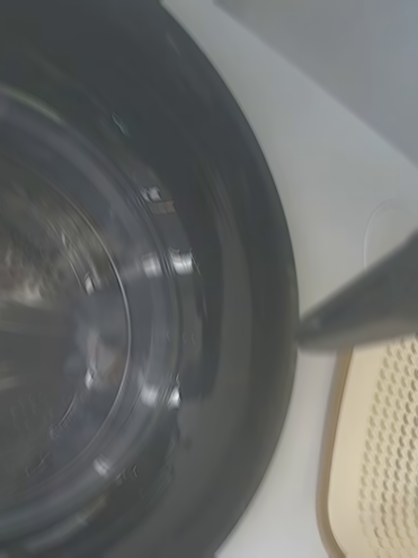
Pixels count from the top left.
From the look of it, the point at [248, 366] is 43 centimetres from the camera.
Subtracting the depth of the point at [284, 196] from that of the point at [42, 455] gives -15 centimetres.
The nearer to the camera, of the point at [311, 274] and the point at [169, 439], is the point at [169, 439].
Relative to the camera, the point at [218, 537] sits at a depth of 39 centimetres.
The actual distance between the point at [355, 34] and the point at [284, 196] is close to 50 centimetres.
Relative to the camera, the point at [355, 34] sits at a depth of 93 centimetres.
